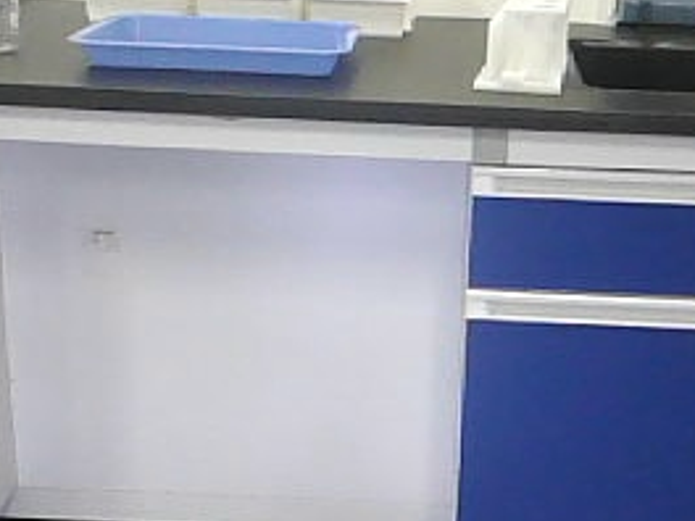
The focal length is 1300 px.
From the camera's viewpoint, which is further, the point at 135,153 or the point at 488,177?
the point at 135,153

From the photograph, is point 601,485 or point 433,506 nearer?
point 601,485

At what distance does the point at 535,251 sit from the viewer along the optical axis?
1.450 metres

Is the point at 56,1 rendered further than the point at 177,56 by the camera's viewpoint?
Yes

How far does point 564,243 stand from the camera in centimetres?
144.3

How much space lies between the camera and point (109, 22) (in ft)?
5.562

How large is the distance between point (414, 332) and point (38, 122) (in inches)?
25.67

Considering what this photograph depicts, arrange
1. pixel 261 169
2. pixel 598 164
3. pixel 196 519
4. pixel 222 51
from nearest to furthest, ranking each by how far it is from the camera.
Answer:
pixel 598 164 → pixel 222 51 → pixel 261 169 → pixel 196 519

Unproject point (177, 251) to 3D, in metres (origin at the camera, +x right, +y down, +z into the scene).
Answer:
(-0.238, -0.010, 1.878)

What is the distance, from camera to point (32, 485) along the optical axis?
201.1 centimetres

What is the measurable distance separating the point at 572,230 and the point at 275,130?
0.343m

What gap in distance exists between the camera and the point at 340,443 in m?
1.934

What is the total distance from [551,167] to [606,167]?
0.196 feet

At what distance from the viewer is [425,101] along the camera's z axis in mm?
1405

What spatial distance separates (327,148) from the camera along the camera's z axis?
4.675ft

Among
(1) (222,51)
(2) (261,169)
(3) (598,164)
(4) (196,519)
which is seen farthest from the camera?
(4) (196,519)

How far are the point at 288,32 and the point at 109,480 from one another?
73.5 cm

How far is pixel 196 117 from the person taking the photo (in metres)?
1.427

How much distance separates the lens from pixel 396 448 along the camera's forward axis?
192.8cm

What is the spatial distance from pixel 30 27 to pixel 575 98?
787 millimetres

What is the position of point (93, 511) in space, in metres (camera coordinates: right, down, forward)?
(-0.383, 0.385, 2.012)

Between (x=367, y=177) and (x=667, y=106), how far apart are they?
52.3 cm

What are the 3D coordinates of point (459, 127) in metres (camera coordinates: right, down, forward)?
(0.121, -0.141, 1.408)
